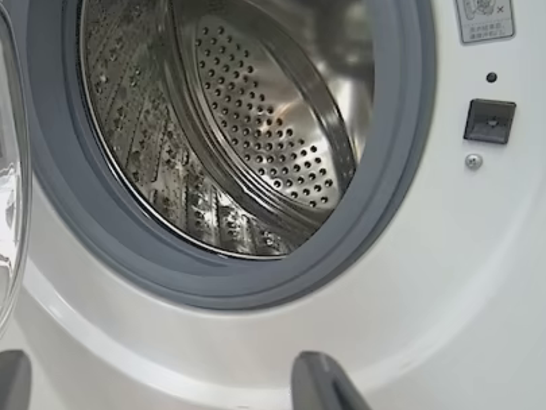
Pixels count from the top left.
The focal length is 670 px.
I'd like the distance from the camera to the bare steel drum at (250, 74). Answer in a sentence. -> The estimated depth of the bare steel drum at (250, 74) from the camera is 77.2 cm.
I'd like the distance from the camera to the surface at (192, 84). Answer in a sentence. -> The estimated depth of the surface at (192, 84) from the camera is 78.9 cm.
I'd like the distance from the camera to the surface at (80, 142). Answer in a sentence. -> The estimated depth of the surface at (80, 142) from the camera is 56.4 cm.
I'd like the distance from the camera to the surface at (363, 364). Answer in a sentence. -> The estimated depth of the surface at (363, 364) from the camera is 45.8 cm.
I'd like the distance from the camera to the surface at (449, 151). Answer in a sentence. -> The estimated depth of the surface at (449, 151) from the camera is 39.3 cm.
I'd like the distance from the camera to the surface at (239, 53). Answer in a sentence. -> The estimated depth of the surface at (239, 53) from the camera is 76.7 cm.
